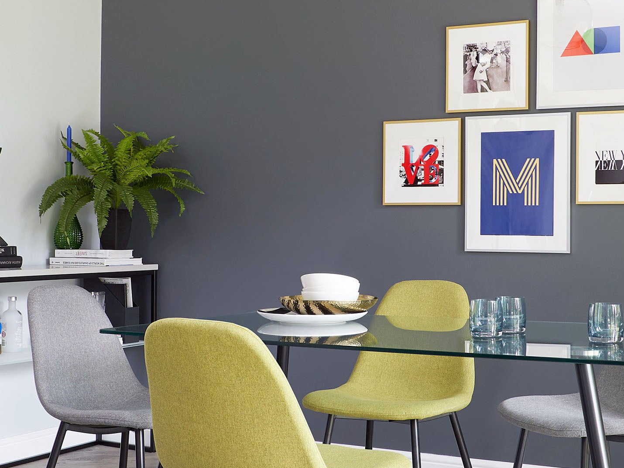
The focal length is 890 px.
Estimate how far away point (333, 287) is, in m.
2.566
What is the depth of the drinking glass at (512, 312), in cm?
238.7
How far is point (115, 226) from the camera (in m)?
4.145
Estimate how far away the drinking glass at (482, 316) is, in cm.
231.2
